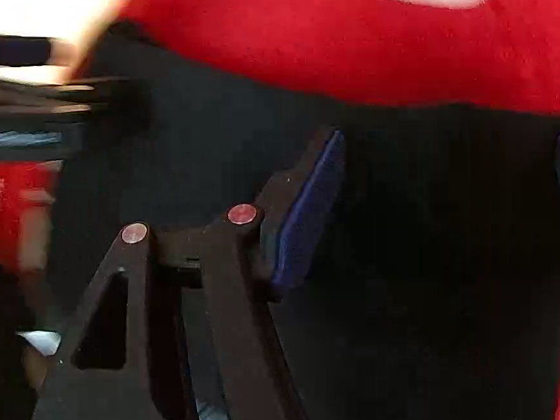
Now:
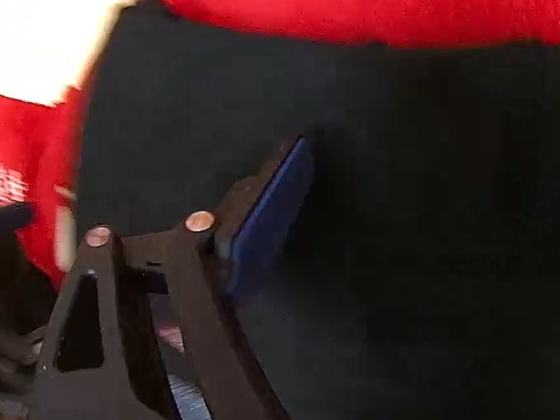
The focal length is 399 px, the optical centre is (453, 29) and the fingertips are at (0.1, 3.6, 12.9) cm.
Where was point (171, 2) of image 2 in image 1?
[147, 26]
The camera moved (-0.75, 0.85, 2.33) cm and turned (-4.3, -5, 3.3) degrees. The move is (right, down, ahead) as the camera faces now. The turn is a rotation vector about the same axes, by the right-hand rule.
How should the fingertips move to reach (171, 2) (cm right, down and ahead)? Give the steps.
Same point in image 1: (147, 26)
Lens distortion: too large to triangulate
Depth ≈ 25.3 cm
Right of the camera ≈ -21.9 cm
Down from the camera ≈ -2.1 cm
From the fingertips = (right, down, depth) - fingertips = (-21.9, -2.1, 25.3) - (0.1, 3.6, 12.9) = (-22.0, -5.7, 12.4) cm
Between the fingers? no
